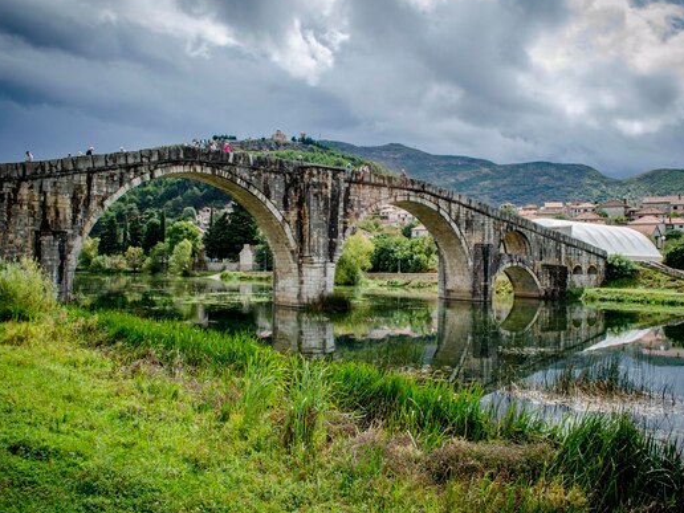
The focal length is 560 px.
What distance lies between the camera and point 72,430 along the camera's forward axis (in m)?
6.01

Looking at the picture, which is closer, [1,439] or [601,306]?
[1,439]

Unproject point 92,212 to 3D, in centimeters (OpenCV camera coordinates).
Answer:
(-895, -157, 2003)

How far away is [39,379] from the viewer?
7.79 metres

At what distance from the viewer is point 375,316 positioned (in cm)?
2576

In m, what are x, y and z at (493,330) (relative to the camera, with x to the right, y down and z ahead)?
(6.01, 2.94, 22.07)

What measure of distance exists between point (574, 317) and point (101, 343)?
22585 millimetres

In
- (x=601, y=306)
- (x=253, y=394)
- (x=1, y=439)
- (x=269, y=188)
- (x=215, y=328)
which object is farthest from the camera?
(x=601, y=306)

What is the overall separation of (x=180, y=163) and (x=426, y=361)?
1316 cm

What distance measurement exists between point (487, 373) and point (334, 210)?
14.9 meters

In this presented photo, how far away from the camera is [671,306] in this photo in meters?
31.6

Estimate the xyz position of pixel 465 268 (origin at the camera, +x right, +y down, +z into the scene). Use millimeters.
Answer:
(7565, 727, 34042)

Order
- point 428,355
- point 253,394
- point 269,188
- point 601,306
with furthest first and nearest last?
point 601,306
point 269,188
point 428,355
point 253,394

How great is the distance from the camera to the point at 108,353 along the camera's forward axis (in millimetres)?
11093

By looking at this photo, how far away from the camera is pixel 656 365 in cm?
1512

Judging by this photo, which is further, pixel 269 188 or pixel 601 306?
pixel 601 306

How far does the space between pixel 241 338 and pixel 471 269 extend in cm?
2432

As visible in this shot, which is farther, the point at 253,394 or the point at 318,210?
the point at 318,210

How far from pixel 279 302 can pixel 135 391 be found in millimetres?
19042

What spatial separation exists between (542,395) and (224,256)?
53958 millimetres

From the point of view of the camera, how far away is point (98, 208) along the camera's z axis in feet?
66.3

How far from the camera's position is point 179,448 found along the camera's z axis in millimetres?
5882

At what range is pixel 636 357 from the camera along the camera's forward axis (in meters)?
16.2
